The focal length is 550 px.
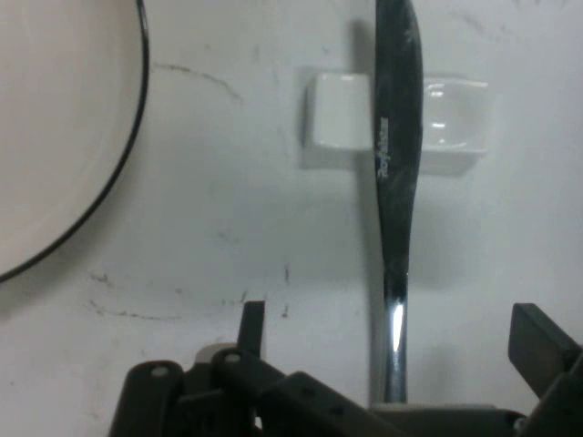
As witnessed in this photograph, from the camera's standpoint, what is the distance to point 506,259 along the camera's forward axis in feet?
0.783

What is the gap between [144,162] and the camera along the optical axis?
0.234 m

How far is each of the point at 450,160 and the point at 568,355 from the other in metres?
0.108

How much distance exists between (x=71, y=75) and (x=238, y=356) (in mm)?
155

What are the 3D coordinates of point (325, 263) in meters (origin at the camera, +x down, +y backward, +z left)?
(0.020, -0.236, -0.014)

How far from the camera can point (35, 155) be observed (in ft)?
0.749

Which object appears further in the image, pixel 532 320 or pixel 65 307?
pixel 65 307

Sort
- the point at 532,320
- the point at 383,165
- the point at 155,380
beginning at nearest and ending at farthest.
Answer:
the point at 155,380
the point at 532,320
the point at 383,165

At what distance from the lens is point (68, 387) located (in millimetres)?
232

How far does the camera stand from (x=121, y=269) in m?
0.233

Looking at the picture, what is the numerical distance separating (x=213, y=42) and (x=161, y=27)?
2.3cm

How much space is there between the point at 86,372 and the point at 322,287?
0.105 meters

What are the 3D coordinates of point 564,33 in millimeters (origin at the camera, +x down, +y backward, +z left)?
(-80, -240, -118)

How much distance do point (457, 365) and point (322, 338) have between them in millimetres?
59

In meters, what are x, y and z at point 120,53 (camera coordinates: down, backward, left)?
(-0.067, -0.225, 0.069)

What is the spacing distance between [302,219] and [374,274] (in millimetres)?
39

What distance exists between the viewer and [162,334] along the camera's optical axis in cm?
23.4

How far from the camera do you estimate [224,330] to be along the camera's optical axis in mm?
234

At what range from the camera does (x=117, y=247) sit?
0.764 feet

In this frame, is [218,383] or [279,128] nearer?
[218,383]

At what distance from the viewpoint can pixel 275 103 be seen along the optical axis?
23.5 cm

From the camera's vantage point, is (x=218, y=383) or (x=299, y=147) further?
(x=299, y=147)

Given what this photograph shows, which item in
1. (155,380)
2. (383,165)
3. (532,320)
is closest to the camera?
(155,380)
